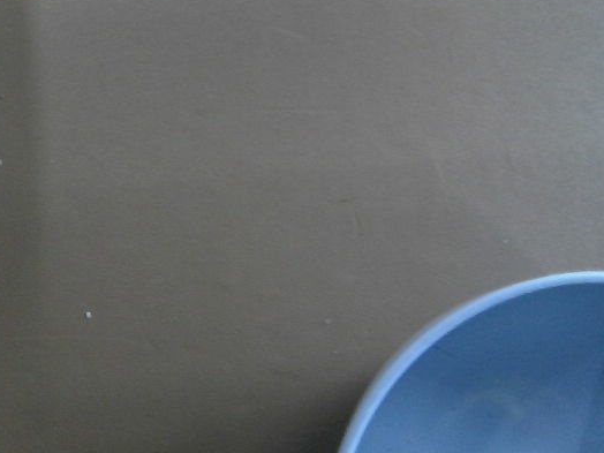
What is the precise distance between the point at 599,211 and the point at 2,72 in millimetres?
219

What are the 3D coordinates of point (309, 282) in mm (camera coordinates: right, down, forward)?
(3, 20, 189)

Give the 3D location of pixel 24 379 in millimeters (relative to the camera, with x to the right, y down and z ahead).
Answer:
(-97, 54, 188)

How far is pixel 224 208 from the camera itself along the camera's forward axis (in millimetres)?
190

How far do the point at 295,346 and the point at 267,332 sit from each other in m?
0.011

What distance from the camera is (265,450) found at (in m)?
0.187

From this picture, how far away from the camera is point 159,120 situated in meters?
0.191

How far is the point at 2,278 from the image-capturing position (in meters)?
0.189

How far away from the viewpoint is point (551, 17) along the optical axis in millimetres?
193

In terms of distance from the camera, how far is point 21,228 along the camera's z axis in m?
0.190

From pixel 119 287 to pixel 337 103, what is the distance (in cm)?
10.1

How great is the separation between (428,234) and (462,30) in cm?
7.4

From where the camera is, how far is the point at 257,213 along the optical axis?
7.48 inches

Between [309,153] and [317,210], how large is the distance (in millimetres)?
20

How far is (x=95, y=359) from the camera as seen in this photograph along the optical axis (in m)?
0.188

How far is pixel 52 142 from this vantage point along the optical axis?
0.191m

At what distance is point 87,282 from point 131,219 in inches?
1.07

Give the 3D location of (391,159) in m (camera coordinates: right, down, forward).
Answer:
(0.032, -0.024, 0.191)
